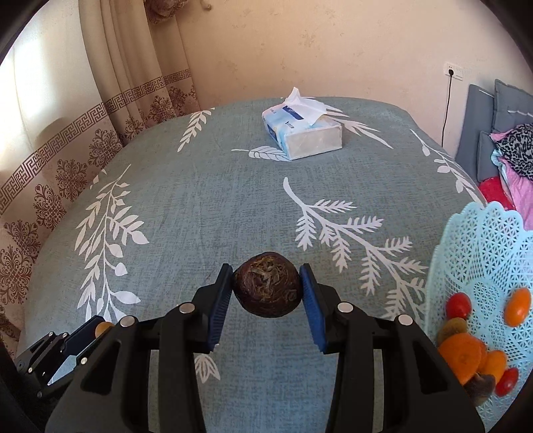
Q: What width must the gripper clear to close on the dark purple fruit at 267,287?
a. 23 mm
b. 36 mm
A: b.
